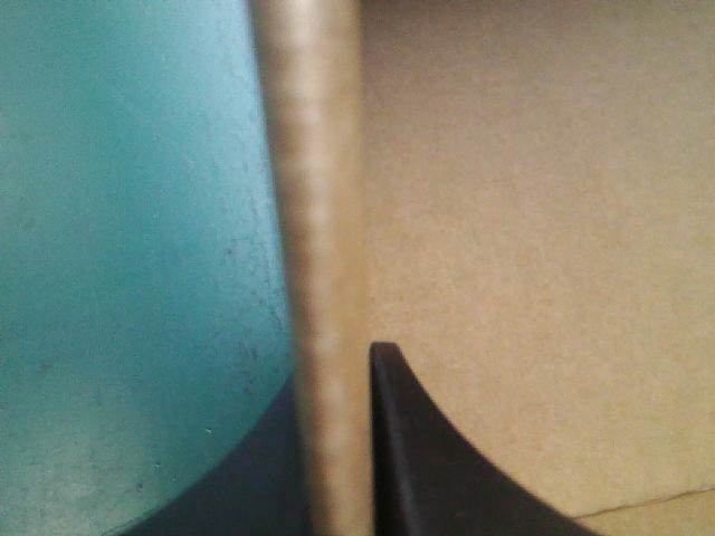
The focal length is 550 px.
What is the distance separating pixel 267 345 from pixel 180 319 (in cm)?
4.9

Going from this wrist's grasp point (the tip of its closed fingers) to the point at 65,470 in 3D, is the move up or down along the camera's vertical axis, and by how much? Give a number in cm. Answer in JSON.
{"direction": "down", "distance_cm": 8.4}

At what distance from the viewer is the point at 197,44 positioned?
0.342m

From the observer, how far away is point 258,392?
0.294m

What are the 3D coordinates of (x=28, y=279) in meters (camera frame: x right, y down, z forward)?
(-0.175, 0.021, 0.301)

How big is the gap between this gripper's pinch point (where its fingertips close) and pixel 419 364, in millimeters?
75

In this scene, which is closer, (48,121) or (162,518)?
(162,518)

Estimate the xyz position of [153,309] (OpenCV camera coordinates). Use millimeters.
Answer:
(-108, 38, 301)

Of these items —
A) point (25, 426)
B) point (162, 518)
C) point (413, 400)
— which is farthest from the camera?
point (25, 426)

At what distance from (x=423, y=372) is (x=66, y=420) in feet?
0.659

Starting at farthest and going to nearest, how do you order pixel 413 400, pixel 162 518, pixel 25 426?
pixel 25 426, pixel 413 400, pixel 162 518

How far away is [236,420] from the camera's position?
29.1 cm

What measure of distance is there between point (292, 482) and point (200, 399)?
0.241 metres

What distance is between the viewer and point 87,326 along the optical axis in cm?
29.7

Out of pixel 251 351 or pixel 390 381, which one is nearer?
pixel 390 381

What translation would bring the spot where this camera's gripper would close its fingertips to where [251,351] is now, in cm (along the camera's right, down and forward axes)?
(-5.6, 2.9, 17.9)

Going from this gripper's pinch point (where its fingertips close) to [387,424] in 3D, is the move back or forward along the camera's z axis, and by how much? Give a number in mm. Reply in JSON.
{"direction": "back", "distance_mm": 34}

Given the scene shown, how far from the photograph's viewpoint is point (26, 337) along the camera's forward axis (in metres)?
0.294

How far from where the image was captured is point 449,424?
0.273ft

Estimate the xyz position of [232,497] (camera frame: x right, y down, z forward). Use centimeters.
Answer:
(-1.4, 3.0, 6.5)

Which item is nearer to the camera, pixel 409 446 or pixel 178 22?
pixel 409 446

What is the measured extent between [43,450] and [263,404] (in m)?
0.111

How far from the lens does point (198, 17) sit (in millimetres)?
347

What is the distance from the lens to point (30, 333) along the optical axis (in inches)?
11.59

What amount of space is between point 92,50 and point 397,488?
1.129ft

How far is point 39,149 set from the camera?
1.046 feet

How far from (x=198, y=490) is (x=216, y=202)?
263 millimetres
